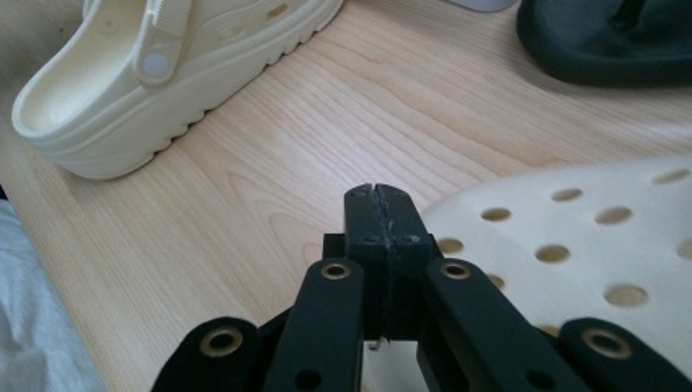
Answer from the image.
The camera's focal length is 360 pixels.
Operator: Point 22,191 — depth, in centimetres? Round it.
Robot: 27 centimetres
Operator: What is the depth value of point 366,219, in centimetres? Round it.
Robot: 9 centimetres
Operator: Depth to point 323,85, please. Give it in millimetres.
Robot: 253 millimetres
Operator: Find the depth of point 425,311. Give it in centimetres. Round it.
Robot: 8 centimetres
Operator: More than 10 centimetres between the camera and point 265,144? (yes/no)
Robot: Yes
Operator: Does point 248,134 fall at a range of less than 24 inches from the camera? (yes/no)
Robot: Yes
